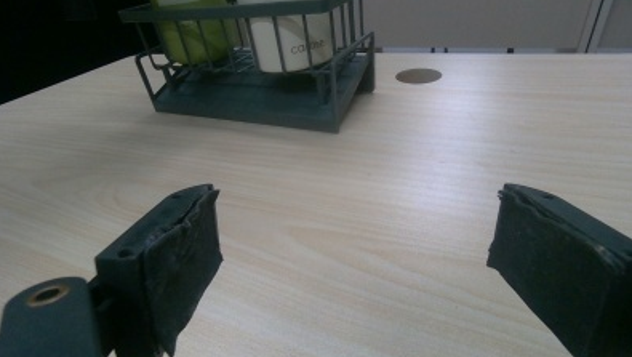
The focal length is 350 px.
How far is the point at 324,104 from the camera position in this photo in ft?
0.997

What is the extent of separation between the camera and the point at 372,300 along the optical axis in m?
0.160

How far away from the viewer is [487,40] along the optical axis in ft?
4.596

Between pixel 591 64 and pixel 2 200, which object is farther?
pixel 591 64

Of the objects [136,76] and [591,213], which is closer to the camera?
[591,213]

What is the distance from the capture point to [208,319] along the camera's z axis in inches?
6.41

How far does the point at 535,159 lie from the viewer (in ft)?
0.768

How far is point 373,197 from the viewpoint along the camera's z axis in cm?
22.1

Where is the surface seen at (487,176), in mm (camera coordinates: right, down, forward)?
(112, -1, 224)

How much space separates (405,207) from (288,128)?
146 mm

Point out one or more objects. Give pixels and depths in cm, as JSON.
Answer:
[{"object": "small dark round disc", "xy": [418, 76], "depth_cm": 38.7}]

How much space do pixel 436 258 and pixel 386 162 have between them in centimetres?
9.4

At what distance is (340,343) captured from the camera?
14.5 cm

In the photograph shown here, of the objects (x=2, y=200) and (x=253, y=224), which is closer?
(x=253, y=224)

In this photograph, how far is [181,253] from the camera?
0.242ft

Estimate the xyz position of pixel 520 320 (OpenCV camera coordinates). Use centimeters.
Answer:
(8.5, 5.9, 14.3)

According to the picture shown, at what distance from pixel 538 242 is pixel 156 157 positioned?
0.295 metres

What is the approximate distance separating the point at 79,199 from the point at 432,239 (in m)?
0.254
